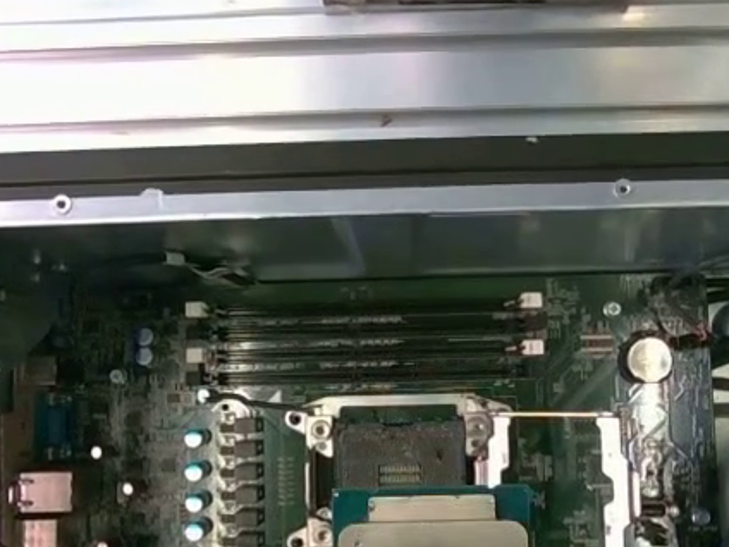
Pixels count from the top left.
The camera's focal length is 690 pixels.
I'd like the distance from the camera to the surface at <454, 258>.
28.4 cm
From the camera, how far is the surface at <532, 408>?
30.2 cm
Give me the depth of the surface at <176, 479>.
30.6 cm
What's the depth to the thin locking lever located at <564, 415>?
30.0 cm
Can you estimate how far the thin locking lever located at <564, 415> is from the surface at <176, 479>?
17.8 cm
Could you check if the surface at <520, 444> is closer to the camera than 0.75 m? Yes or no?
Yes
